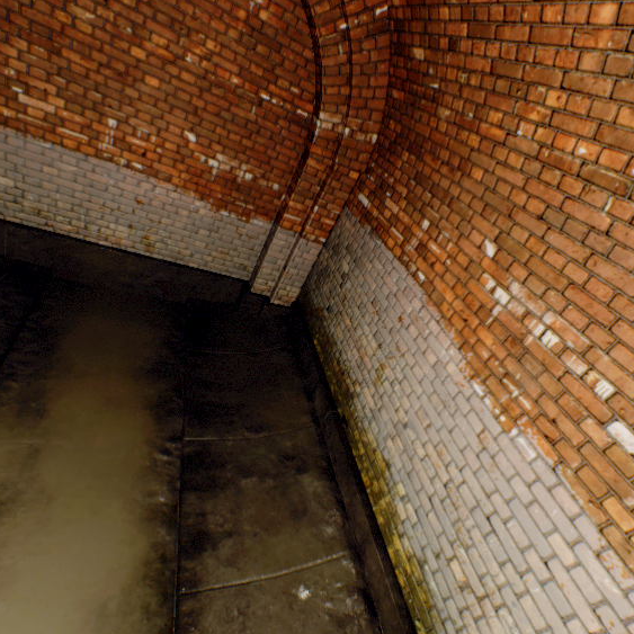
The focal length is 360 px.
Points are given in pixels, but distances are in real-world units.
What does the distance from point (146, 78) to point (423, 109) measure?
2.79 metres

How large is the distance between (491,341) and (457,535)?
51.4 inches

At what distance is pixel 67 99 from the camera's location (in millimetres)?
3590

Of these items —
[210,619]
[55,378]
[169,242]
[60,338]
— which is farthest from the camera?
[169,242]

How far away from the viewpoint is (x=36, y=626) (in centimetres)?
229

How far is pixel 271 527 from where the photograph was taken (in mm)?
3176

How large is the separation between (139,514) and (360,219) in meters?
3.64

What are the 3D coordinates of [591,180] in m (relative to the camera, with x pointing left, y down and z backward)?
(-1.43, -0.71, -1.86)

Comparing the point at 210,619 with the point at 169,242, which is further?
the point at 169,242

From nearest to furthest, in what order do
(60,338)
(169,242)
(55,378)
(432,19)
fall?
(432,19)
(55,378)
(60,338)
(169,242)

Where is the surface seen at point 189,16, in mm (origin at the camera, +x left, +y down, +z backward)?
(1225, -2895, -3421)

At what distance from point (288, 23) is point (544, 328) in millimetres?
3798

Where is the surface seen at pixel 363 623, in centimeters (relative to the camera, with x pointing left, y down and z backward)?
(-34, 225, -269)

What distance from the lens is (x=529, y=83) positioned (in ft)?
6.89

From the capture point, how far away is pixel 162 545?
2.91 m

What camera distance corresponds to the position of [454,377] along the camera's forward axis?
8.73 feet

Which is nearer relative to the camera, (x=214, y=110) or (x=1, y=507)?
(x=1, y=507)

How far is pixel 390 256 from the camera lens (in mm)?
3613

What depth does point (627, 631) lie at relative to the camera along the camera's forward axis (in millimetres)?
1602

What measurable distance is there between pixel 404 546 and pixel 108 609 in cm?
212

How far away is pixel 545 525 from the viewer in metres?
1.96

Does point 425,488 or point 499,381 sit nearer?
point 499,381

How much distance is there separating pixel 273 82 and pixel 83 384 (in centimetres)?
377
